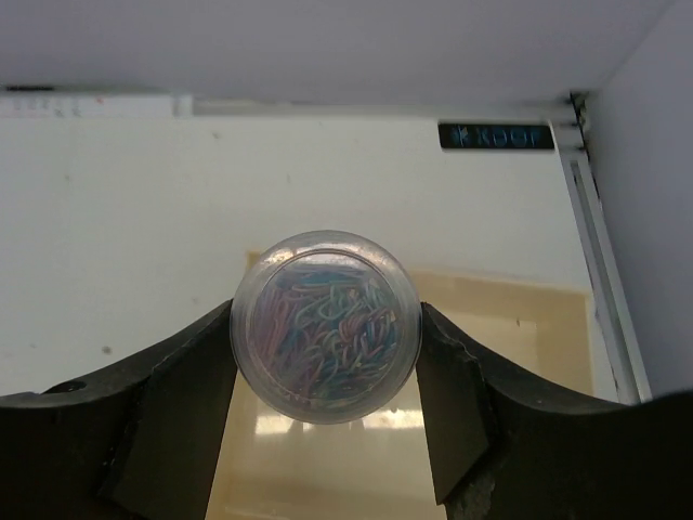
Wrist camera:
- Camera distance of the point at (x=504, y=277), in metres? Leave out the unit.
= 0.362
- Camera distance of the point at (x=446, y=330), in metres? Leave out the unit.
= 0.116
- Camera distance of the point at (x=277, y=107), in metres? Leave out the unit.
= 0.426
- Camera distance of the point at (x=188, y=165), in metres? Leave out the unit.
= 0.392
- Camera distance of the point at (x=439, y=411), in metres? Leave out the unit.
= 0.113
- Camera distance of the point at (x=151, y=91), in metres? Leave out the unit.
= 0.412
